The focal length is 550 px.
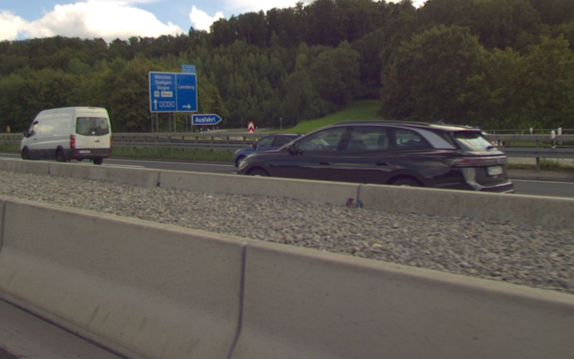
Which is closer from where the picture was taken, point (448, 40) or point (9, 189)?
point (9, 189)

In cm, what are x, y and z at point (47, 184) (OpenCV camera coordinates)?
(-369, 6, 860)

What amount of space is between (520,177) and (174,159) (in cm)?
2631

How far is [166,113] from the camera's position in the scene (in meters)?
58.5

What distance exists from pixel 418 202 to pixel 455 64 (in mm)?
38952

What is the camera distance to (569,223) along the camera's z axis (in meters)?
4.36

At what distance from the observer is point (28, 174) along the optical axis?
35.4ft

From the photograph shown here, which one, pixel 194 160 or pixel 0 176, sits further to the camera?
pixel 194 160

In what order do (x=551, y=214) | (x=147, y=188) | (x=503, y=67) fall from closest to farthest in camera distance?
1. (x=551, y=214)
2. (x=147, y=188)
3. (x=503, y=67)

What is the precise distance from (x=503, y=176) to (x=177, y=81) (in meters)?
55.5

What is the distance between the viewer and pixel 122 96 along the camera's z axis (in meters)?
75.7

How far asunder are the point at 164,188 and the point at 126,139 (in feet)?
54.1

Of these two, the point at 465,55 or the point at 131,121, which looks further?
the point at 465,55

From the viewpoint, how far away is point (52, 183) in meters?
8.72

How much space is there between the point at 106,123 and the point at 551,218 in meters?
20.5

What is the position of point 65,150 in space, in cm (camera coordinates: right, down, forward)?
(-969, -126, 2431)

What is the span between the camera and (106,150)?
2247cm

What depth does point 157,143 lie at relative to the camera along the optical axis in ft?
110

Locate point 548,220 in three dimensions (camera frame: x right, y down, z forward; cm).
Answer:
(211, 31, 450)

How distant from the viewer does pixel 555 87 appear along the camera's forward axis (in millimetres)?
36022

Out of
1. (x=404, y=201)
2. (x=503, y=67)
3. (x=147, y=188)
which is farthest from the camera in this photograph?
(x=503, y=67)

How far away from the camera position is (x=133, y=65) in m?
77.0

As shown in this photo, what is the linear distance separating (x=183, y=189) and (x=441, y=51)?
39.1m
